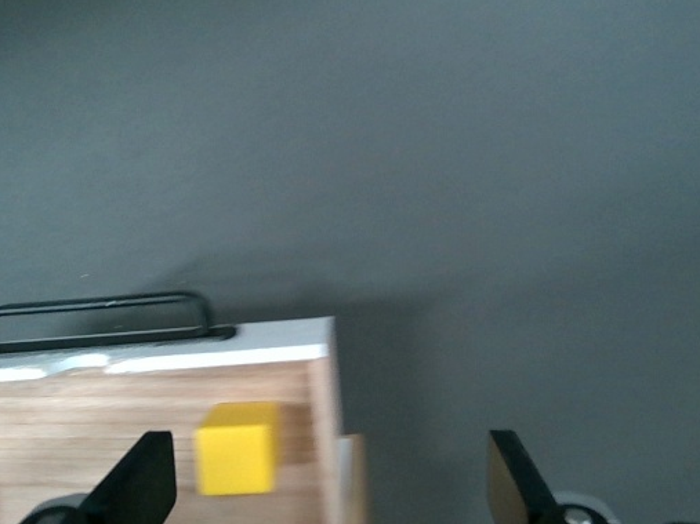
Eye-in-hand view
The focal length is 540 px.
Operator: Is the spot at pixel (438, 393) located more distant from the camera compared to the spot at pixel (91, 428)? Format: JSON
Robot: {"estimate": true}
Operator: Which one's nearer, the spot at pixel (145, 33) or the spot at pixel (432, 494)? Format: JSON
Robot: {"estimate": "spot at pixel (145, 33)"}
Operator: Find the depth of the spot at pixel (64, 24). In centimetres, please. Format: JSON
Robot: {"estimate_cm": 47.1}
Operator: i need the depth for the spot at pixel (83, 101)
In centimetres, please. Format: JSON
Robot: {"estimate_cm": 48.2}
